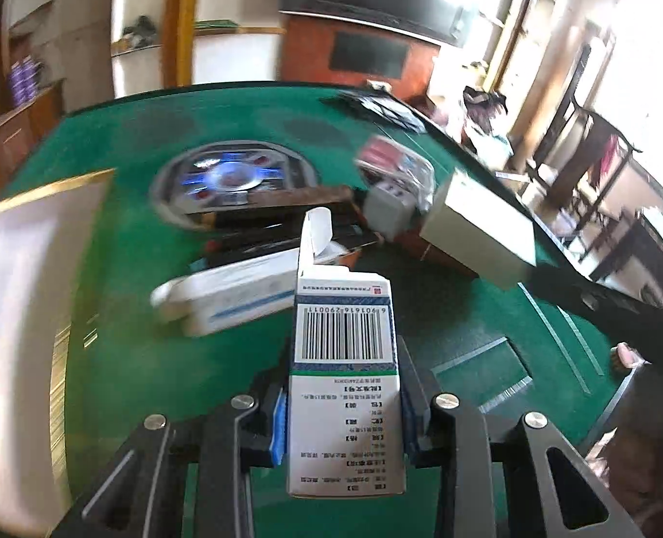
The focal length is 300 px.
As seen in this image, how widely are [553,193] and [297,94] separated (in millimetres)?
1236

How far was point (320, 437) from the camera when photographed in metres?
0.079

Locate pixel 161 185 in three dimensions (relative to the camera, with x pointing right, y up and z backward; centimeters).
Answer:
(-19.5, 9.5, -29.1)

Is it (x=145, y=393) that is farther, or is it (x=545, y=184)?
(x=545, y=184)

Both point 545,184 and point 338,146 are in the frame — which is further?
point 545,184

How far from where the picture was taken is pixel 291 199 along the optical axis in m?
0.289

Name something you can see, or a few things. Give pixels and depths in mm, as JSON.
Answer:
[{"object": "barcode", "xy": [344, 353], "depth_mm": 96}, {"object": "green table", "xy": [443, 310], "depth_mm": 243}, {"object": "red packet", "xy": [385, 155], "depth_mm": 251}, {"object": "grey box", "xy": [387, 208], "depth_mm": 269}, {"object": "beige box", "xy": [479, 235], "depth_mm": 226}]

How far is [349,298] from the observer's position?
0.108 meters

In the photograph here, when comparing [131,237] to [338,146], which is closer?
[131,237]

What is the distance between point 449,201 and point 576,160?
51.52 inches

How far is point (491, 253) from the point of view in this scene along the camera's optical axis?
231 mm

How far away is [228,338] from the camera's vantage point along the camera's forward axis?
19.5cm

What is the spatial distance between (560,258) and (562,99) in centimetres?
266.7

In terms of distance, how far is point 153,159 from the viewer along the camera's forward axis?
0.327 m

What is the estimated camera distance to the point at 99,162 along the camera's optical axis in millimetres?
309

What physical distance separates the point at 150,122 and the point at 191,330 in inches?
16.56

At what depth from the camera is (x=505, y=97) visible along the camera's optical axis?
1540mm

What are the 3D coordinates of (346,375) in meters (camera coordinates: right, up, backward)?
(0.005, -0.034, -0.091)
